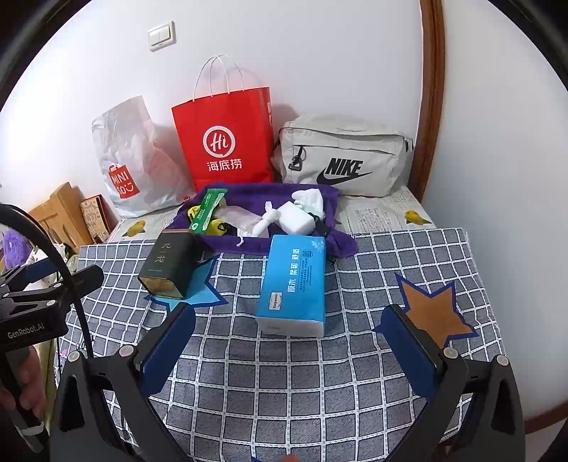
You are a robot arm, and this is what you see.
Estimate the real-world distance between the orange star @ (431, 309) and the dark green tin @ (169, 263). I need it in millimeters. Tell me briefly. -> The real-world distance between the orange star @ (431, 309) and the dark green tin @ (169, 263) is approximately 450mm.
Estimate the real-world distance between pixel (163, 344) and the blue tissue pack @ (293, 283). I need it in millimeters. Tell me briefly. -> The real-world distance between pixel (163, 344) and the blue tissue pack @ (293, 283) is approximately 233mm.
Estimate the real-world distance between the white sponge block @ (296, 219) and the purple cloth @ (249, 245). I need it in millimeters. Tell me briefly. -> The real-world distance between the white sponge block @ (296, 219) and the purple cloth @ (249, 245) is approximately 105mm.
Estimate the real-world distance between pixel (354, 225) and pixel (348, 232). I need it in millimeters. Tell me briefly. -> The real-world distance between pixel (354, 225) and pixel (348, 232) is approximately 30mm.
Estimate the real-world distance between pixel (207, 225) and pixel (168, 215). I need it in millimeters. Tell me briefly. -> The real-world distance between pixel (207, 225) and pixel (168, 215) is approximately 210mm.
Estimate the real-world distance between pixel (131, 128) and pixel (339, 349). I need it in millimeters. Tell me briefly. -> The real-world distance between pixel (131, 128) and pixel (339, 349) is approximately 623mm.
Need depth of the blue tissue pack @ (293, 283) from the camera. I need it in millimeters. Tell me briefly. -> The blue tissue pack @ (293, 283) is at a depth of 296mm.
